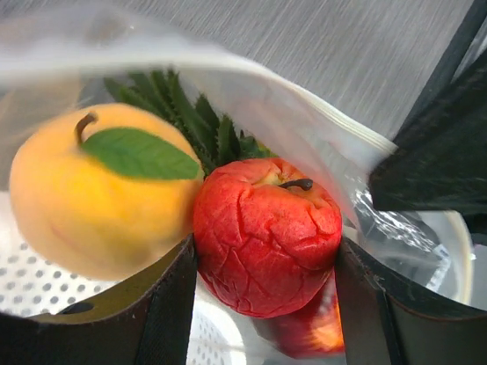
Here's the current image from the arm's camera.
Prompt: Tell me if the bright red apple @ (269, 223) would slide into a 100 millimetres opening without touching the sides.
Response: yep

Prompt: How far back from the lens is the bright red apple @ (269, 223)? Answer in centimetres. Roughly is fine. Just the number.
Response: 13

